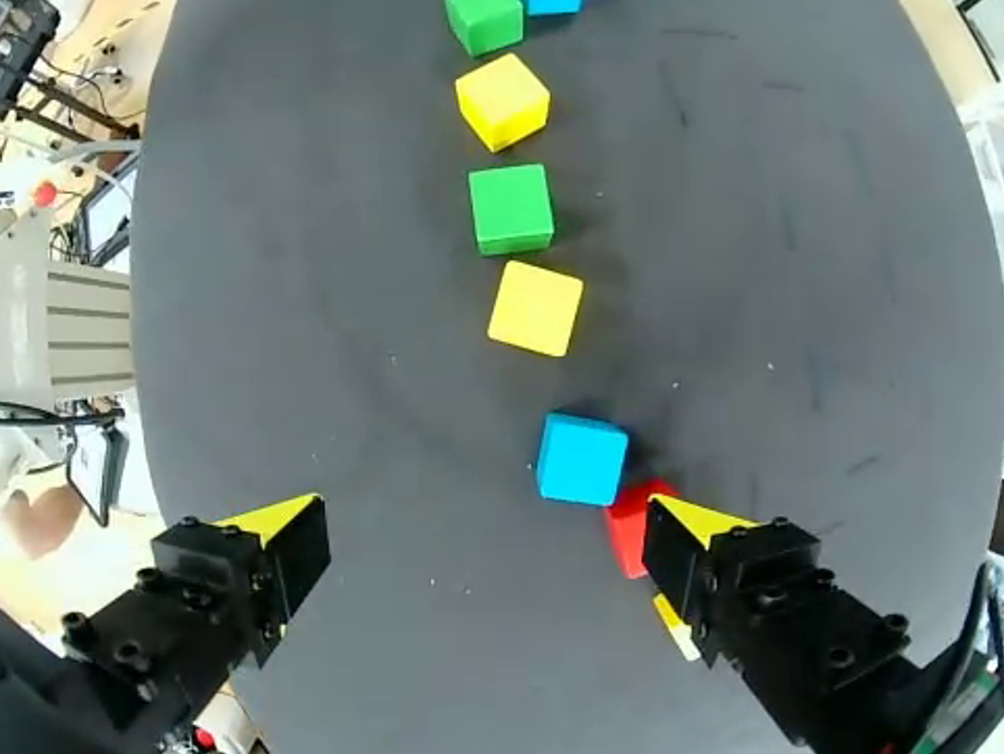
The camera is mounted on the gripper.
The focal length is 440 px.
the yellow cube at (536,309) depth estimate: 16 cm.
the yellow cube at (536,309) est. width: 3 cm.
the blue cube at (582,455) depth value: 16 cm.
